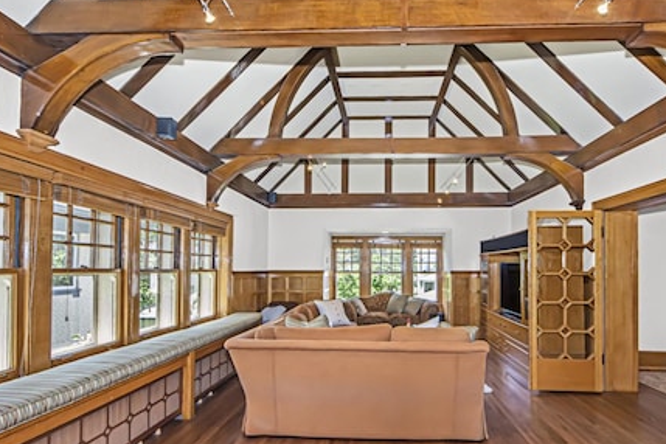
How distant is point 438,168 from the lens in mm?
8516

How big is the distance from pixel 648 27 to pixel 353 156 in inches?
142

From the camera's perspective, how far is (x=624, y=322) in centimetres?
443

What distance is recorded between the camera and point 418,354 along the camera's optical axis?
3069 mm

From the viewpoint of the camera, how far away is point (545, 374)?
445 cm

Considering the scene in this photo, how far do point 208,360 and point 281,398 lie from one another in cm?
172

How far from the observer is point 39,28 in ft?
9.49

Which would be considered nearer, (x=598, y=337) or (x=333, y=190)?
(x=598, y=337)

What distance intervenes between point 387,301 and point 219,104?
4954mm

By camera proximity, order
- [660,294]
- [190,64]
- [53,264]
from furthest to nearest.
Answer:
[660,294]
[190,64]
[53,264]

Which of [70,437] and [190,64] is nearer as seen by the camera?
[70,437]

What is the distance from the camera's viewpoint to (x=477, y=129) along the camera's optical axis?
684 centimetres

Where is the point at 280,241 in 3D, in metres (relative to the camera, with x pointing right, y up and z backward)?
(-1.06, -0.45, -8.99)

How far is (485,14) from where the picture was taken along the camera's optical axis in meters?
2.57

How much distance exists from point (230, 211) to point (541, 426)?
5175mm

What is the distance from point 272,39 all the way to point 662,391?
211 inches

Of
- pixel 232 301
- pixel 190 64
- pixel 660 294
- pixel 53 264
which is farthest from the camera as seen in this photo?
pixel 232 301

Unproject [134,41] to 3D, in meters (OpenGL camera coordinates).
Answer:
(-1.19, 1.08, -2.83)

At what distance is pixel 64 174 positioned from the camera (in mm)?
3417

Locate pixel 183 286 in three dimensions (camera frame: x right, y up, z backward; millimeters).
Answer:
(-1769, -805, -5256)

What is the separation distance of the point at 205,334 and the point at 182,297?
69cm

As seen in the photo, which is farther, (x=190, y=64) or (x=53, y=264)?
(x=190, y=64)

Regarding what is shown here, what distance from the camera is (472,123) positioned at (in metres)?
6.84
